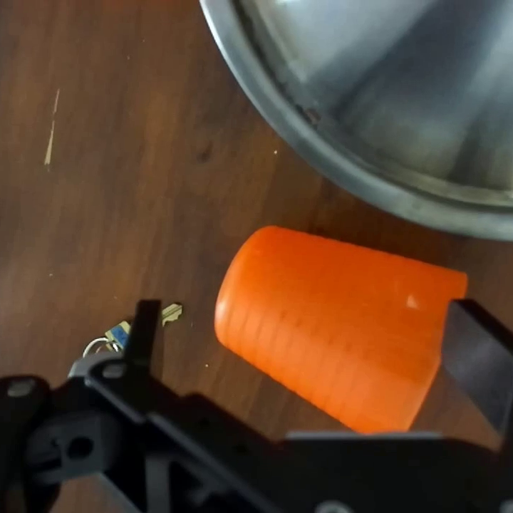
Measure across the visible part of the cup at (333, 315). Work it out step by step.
True size ≈ 6.6 cm
Endpoints: (303, 398), (359, 245)
Size in pixels = √((359 - 303)² + (398 - 245)²) = 163 px
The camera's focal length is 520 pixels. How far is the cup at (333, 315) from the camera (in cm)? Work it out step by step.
Depth = focal length · true size / size in pixels = 520 · 6.6 / 163 = 21.1 cm
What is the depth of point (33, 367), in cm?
32.3
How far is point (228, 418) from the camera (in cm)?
9.3
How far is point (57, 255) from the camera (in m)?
0.300
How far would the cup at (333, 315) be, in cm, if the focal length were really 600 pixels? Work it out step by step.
Depth = focal length · true size / size in pixels = 600 · 6.6 / 163 = 24.3 cm
